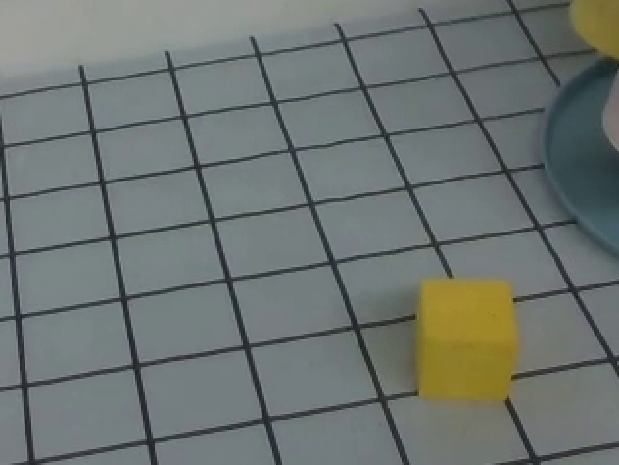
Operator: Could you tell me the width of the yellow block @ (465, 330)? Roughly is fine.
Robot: 0.04 m
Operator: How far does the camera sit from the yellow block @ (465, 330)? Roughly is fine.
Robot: 0.49 m
